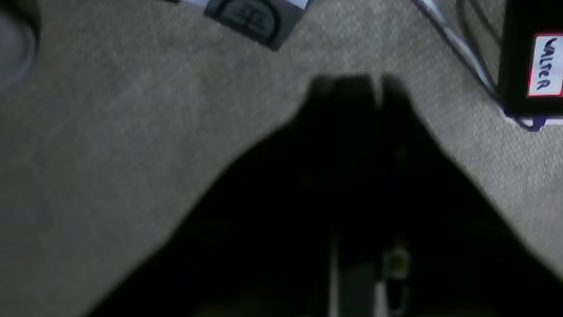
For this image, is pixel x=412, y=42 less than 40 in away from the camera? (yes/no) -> yes
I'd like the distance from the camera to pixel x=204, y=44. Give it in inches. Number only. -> 27.5
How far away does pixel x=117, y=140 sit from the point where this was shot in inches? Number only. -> 31.8
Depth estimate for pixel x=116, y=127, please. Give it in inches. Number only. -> 31.3
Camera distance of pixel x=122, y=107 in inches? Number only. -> 30.4
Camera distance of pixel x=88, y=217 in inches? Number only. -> 35.9
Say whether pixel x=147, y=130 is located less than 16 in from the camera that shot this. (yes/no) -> no
